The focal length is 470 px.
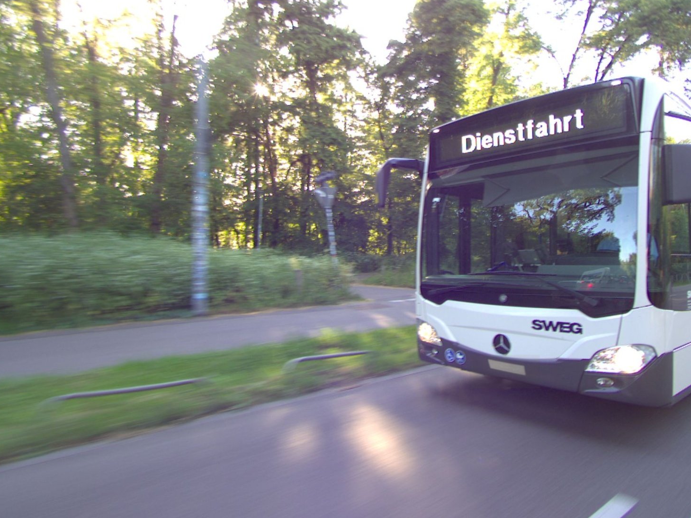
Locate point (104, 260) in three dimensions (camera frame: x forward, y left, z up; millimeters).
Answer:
(8538, 4319, -15)

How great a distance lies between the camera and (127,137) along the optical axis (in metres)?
16.0

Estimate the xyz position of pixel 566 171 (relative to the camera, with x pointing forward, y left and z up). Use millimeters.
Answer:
(4417, -2102, 803)

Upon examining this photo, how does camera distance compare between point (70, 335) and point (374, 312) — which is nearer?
point (70, 335)

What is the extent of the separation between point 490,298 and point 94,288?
6866 millimetres

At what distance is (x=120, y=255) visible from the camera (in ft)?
29.2

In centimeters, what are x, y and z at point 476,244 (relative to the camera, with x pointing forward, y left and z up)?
(618, -174, 19)

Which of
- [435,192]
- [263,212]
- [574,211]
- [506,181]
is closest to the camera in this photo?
[506,181]

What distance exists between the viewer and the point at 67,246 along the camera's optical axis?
8.64 metres

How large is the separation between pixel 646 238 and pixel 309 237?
23748 millimetres

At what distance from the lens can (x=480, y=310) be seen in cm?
480

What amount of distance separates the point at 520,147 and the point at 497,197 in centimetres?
55

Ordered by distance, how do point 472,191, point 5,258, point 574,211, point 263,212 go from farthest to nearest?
point 263,212 > point 5,258 > point 574,211 > point 472,191

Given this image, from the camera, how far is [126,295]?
8630mm

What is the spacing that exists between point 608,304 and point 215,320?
22.2 ft

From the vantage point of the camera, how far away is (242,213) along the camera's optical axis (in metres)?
27.6

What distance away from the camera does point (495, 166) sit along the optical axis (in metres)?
4.85

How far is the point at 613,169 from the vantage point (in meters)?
4.08

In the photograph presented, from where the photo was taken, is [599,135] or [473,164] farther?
[473,164]

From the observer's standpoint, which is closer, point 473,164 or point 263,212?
point 473,164

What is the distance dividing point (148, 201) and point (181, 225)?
238 cm

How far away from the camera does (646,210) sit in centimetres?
373

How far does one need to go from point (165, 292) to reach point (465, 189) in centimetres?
598
